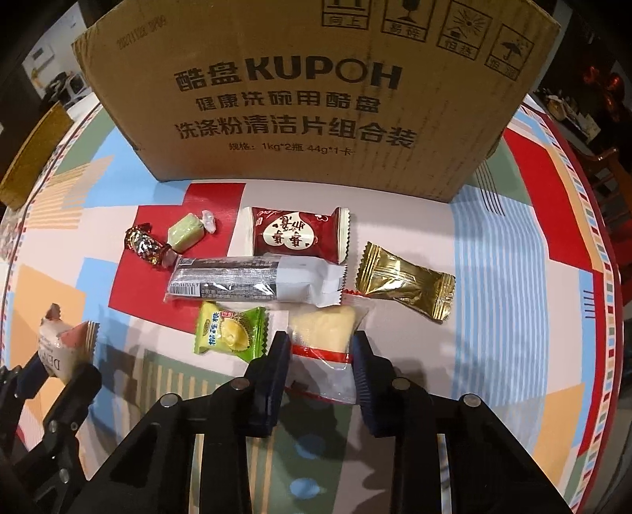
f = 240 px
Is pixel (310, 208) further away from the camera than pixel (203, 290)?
Yes.
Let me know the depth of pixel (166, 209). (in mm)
151 millimeters.
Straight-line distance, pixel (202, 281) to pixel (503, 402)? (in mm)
203 millimeters.
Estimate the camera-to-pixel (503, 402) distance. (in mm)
109 millimeters.
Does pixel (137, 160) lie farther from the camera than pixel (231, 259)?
Yes.
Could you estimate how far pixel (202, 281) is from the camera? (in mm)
121 millimeters.
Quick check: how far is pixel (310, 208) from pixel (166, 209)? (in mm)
108 millimeters.
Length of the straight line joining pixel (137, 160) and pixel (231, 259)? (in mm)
178 millimeters.
